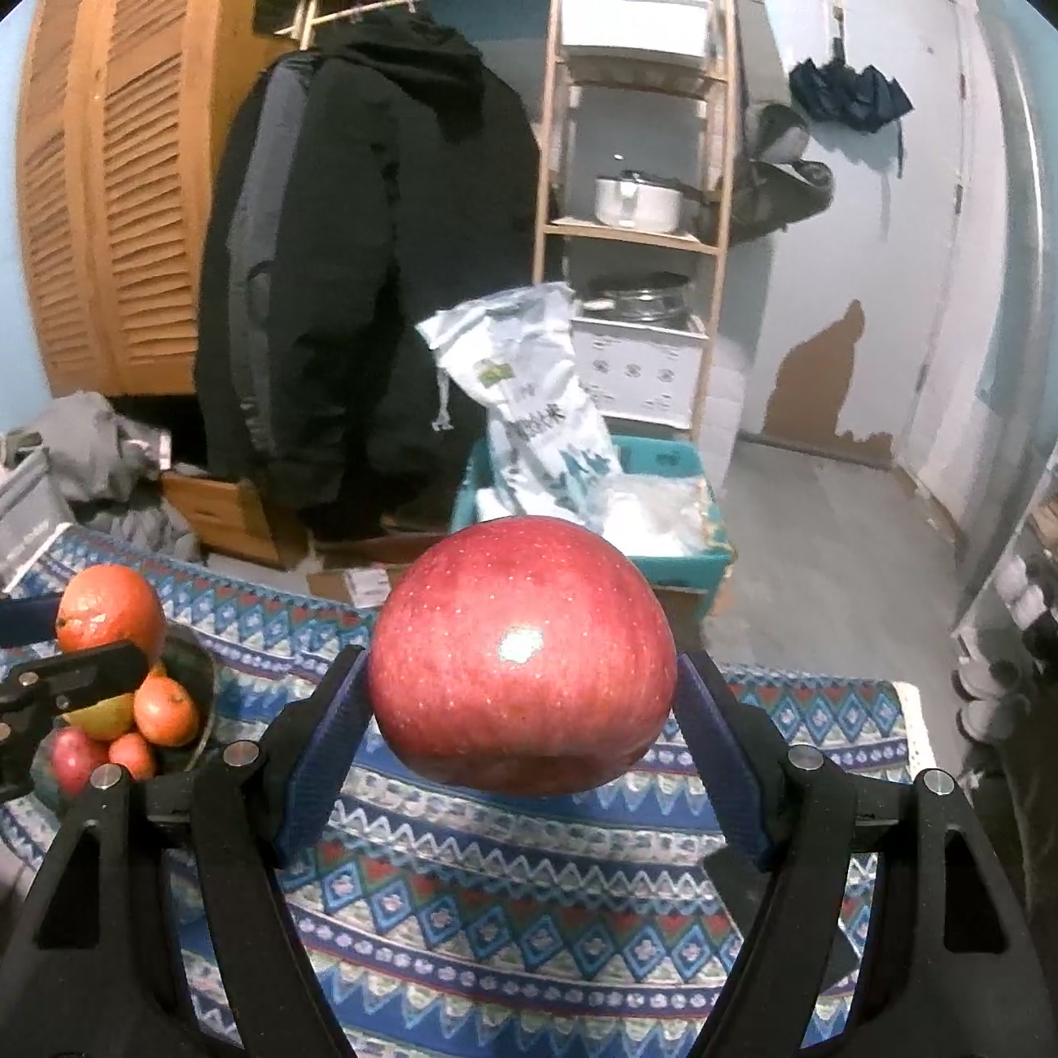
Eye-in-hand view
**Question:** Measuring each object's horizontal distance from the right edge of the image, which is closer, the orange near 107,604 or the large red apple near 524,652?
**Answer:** The large red apple.

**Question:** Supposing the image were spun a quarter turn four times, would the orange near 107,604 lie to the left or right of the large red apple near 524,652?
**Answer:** Left.

